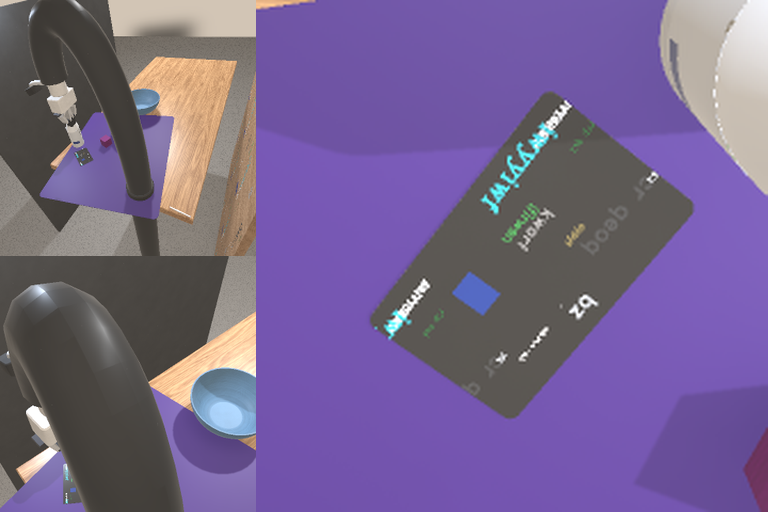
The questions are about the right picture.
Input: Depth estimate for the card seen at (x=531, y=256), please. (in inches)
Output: 11.4 in, roughly.
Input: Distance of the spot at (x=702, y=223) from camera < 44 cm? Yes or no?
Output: Yes.
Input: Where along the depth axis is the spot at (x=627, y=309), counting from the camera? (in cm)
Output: 29.6 cm, roughly.
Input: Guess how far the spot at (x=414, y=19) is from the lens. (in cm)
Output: Estimated at 27.1 cm.
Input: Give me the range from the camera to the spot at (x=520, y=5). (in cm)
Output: About 27.0 cm from the camera.
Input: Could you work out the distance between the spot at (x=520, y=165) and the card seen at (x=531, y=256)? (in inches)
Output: I get 1.1 in.
